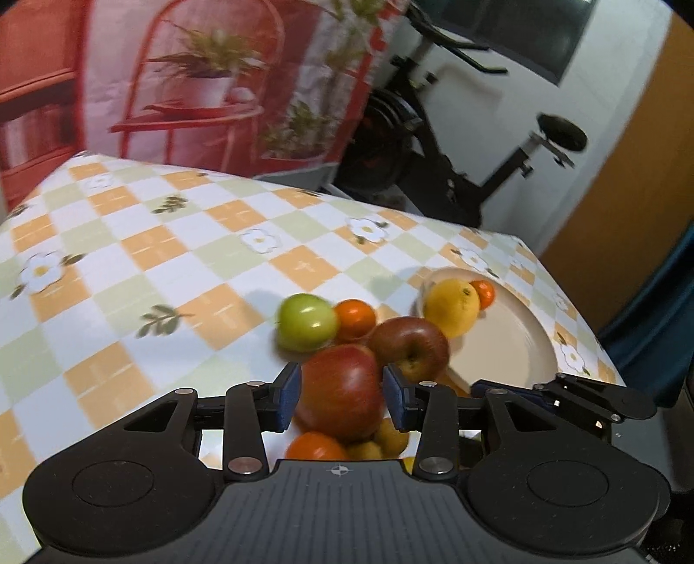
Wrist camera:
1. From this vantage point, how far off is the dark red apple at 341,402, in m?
0.183 meters.
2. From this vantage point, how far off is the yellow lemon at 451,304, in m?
0.281 meters.
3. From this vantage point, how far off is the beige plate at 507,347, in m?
0.342 meters.
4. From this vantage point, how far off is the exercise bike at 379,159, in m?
1.311 meters.
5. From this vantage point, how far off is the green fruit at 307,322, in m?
0.233 meters.
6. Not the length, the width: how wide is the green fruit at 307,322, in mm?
46 millimeters.
